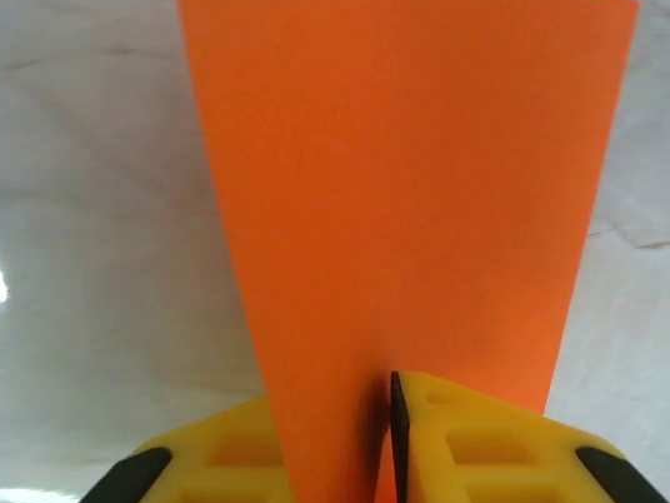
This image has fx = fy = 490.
| fingertip distance (the paper plane located at 396,159) (mm) | 45 |
